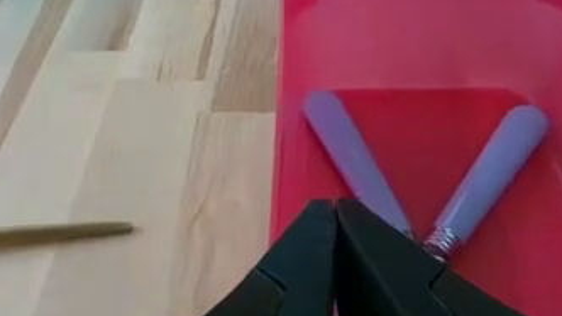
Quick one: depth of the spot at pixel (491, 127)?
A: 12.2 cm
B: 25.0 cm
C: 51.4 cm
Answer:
B
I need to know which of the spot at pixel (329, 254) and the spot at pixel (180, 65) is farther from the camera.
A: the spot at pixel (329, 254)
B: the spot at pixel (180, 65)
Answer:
B
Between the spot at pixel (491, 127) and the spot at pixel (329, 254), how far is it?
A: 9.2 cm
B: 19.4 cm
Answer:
B
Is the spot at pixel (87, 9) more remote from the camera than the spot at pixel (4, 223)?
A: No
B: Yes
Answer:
B
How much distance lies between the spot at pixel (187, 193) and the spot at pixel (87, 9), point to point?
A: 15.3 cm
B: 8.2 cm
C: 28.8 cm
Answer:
A
